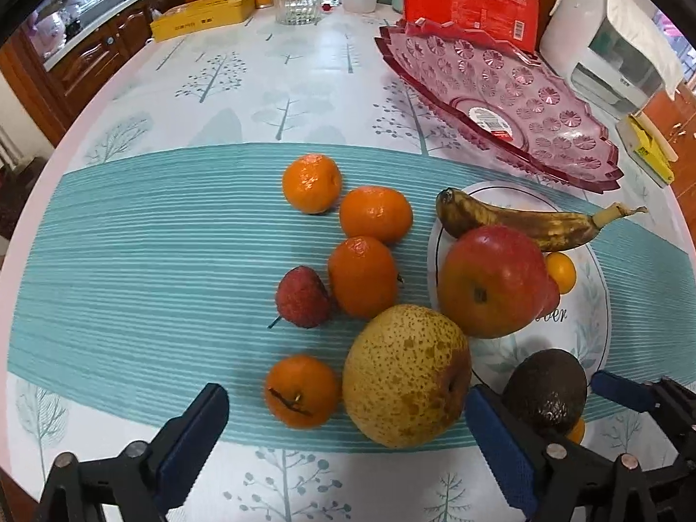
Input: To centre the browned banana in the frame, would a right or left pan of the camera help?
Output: Right.
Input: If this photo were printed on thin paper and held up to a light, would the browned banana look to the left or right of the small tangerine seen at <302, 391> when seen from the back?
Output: Left.
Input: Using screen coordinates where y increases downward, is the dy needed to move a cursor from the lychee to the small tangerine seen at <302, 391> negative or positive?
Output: Positive.
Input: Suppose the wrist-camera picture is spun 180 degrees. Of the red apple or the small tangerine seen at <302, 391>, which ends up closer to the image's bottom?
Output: The red apple.
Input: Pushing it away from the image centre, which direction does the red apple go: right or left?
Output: Right.
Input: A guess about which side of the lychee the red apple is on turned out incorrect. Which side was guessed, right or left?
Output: Left.
